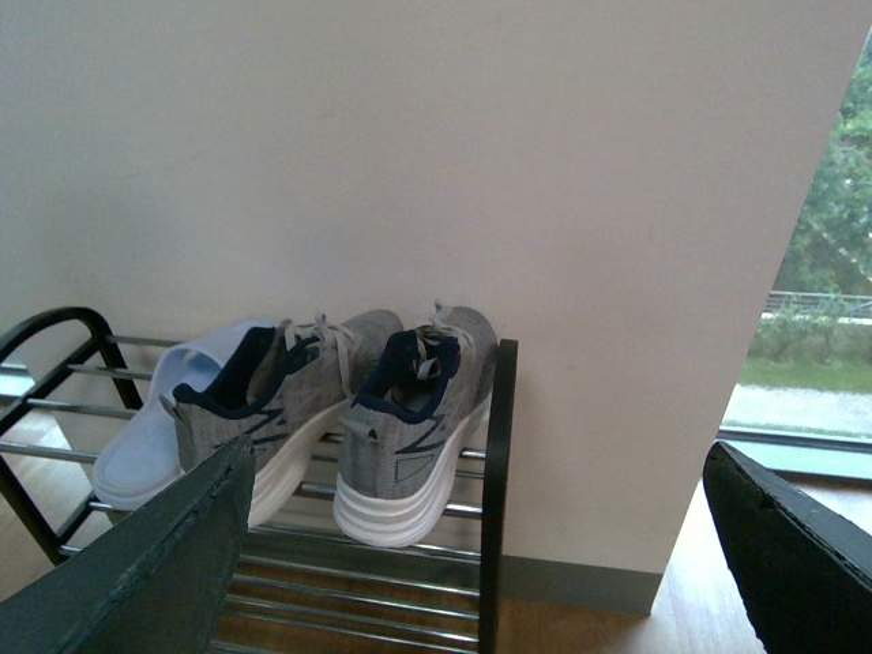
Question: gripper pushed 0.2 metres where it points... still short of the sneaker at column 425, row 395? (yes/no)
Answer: Yes

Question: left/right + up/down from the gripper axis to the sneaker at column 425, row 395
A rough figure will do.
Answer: The alignment correction needed for the sneaker at column 425, row 395 in the end effector's frame is 0.02 metres left and 0.20 metres down.

